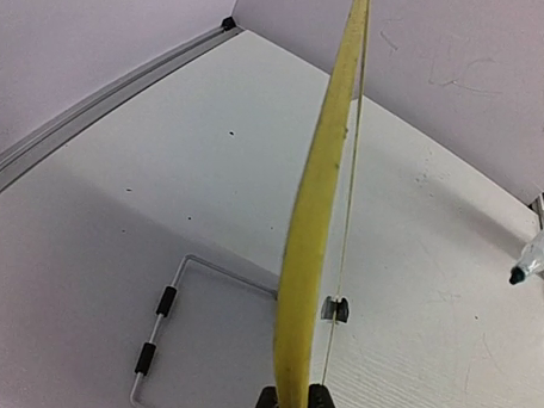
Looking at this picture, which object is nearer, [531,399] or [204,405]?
[204,405]

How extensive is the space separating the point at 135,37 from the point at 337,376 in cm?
50.4

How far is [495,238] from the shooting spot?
1.957 feet

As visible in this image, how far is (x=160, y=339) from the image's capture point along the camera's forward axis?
12.91 inches

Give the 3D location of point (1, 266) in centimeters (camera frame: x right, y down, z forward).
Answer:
(-24.4, 5.7, 31.0)

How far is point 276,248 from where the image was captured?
0.434 m

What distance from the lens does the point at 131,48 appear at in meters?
0.533

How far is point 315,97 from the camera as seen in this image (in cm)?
66.2

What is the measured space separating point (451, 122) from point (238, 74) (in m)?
0.415

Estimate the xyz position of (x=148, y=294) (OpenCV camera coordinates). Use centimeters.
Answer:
(-11.2, 8.1, 35.0)

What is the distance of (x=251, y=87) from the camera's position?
61.4 centimetres

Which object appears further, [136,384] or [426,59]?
[426,59]

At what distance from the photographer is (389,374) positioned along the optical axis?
1.241ft

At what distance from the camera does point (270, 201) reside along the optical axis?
47.6cm

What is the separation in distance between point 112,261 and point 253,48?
0.493 meters

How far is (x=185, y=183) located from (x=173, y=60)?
0.265 metres

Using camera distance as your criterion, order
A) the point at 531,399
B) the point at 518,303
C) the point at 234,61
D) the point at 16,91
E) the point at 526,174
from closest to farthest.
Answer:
the point at 16,91
the point at 531,399
the point at 518,303
the point at 234,61
the point at 526,174
